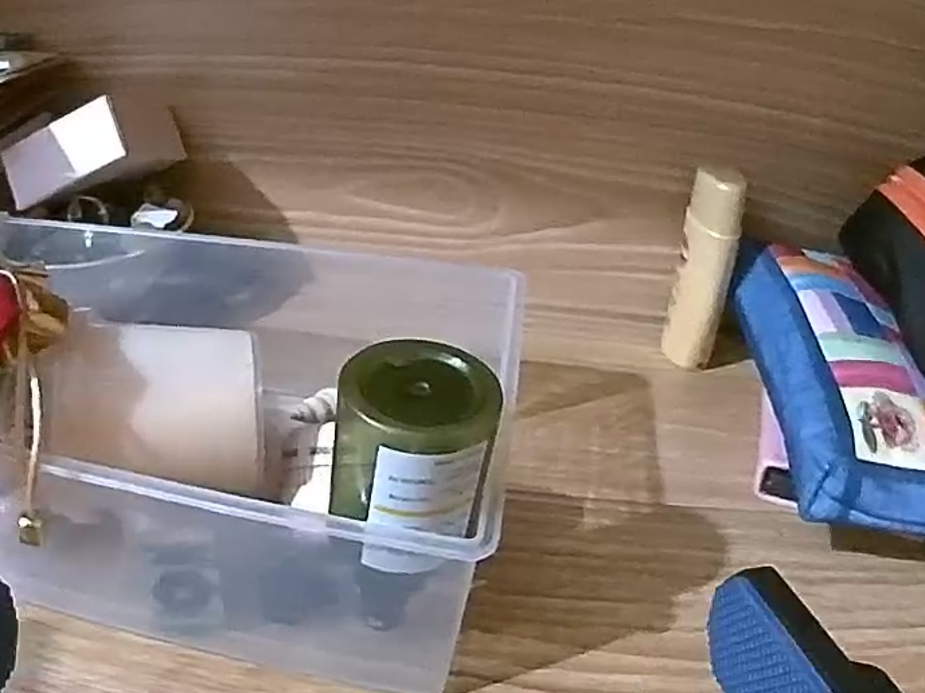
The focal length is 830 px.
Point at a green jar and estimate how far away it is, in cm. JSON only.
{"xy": [420, 406], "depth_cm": 20.2}
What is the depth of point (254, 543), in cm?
21.6
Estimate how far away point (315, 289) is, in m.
0.353
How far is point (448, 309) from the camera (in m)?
0.344
